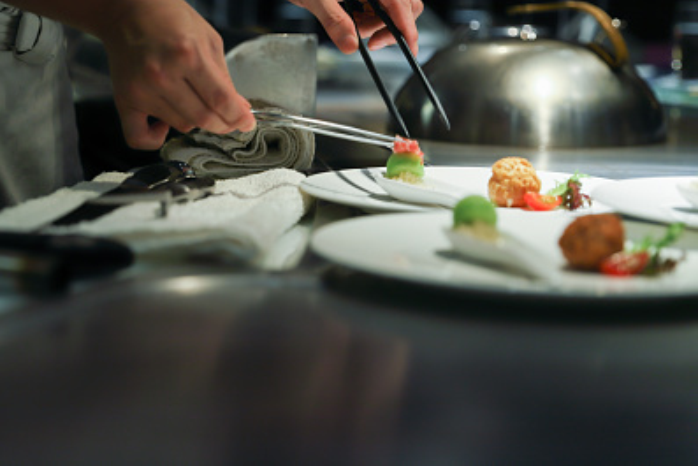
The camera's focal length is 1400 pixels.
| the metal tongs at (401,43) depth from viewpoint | 48.6 inches. |
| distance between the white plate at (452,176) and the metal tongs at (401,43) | 7.0 inches. |
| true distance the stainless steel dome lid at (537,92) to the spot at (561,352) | 31.8 inches. |
